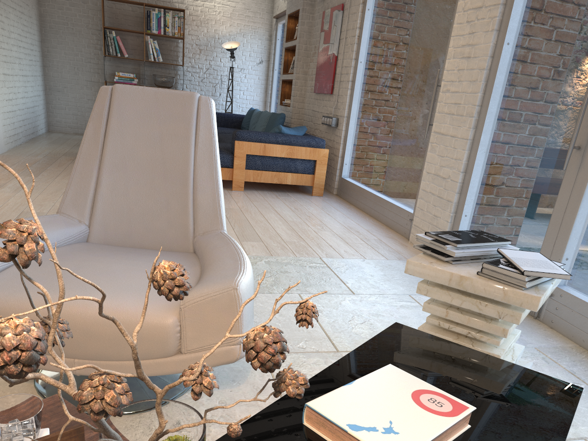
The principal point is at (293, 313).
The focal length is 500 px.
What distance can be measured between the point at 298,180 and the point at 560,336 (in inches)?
147

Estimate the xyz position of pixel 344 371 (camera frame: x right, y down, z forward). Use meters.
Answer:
(0.14, 0.16, 1.38)

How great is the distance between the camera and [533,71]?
9.90 ft

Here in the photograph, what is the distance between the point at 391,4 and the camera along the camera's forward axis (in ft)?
15.8

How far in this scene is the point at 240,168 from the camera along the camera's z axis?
5.50m

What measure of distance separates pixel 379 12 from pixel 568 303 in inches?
153

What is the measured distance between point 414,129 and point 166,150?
305cm

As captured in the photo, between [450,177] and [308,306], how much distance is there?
355 centimetres

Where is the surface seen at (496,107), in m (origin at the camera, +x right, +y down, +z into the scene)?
(1.36, -1.38, 3.34)

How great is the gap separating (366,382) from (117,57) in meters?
9.35

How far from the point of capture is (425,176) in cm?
403

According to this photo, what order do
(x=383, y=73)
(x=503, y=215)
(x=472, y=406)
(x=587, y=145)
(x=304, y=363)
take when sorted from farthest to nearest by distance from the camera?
(x=383, y=73) → (x=503, y=215) → (x=587, y=145) → (x=304, y=363) → (x=472, y=406)

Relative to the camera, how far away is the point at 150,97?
197 cm

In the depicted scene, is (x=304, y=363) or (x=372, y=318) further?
(x=372, y=318)

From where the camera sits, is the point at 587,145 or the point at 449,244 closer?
the point at 449,244

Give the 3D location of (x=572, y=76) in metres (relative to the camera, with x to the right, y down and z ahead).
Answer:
(1.53, -1.30, 2.74)

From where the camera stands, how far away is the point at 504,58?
3222mm

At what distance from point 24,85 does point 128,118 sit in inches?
265

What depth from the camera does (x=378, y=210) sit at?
4.95m

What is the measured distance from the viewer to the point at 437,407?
116 cm

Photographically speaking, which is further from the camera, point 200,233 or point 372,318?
point 372,318

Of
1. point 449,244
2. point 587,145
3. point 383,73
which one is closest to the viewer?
point 449,244

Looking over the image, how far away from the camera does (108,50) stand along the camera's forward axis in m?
8.44
